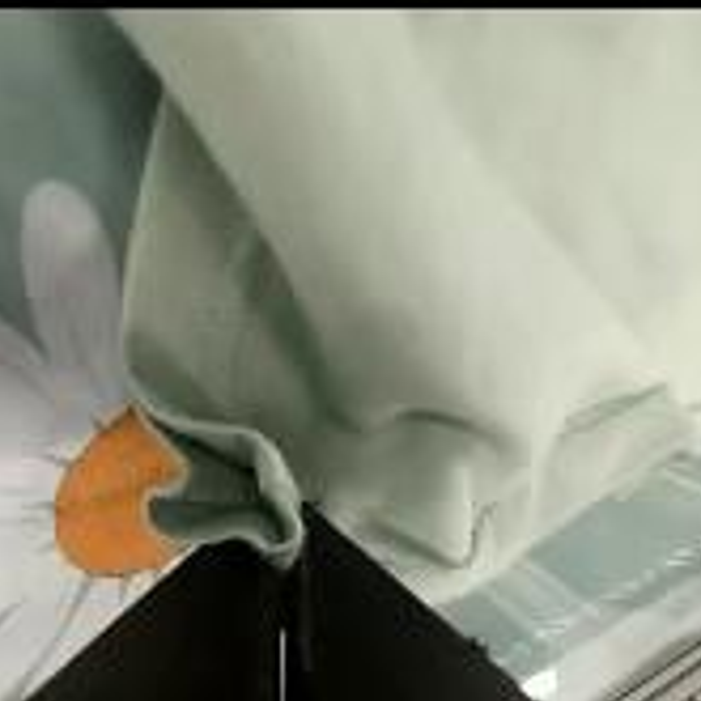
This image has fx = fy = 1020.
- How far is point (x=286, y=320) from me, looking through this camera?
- 18 cm
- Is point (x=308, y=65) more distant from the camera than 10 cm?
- Yes
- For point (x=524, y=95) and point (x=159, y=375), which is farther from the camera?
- Point (x=524, y=95)
